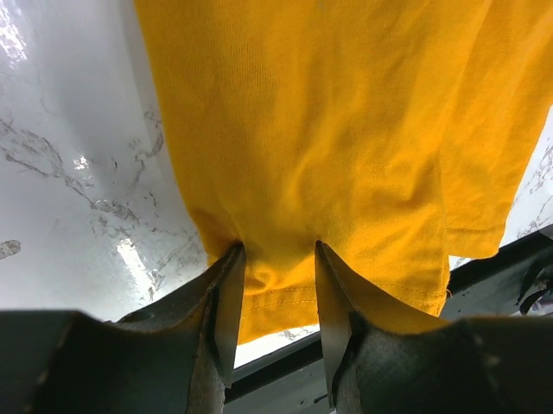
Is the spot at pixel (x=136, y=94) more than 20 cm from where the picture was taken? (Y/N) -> N
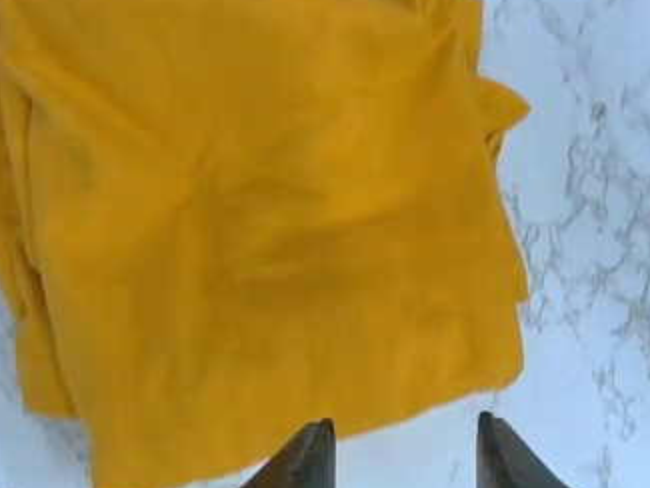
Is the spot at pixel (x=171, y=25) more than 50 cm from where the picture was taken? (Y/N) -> N
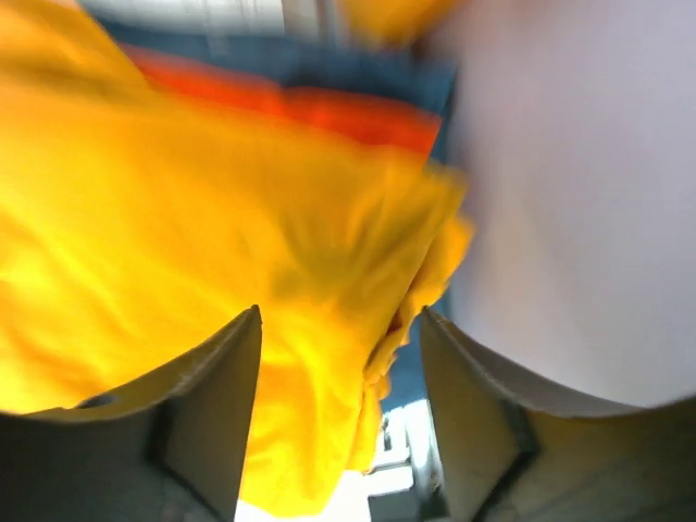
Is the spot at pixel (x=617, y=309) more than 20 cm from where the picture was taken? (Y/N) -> N
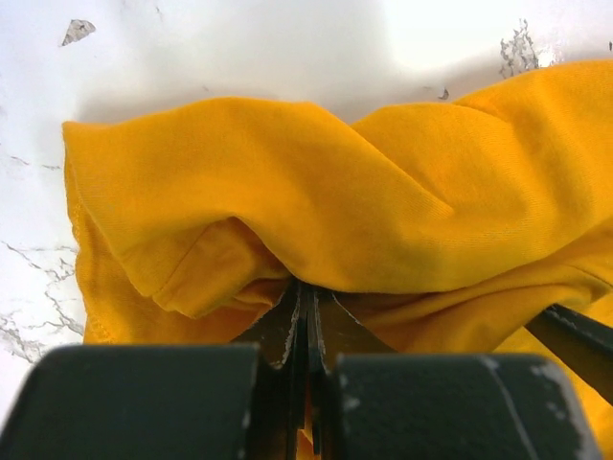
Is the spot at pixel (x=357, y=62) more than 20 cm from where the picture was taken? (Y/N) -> N
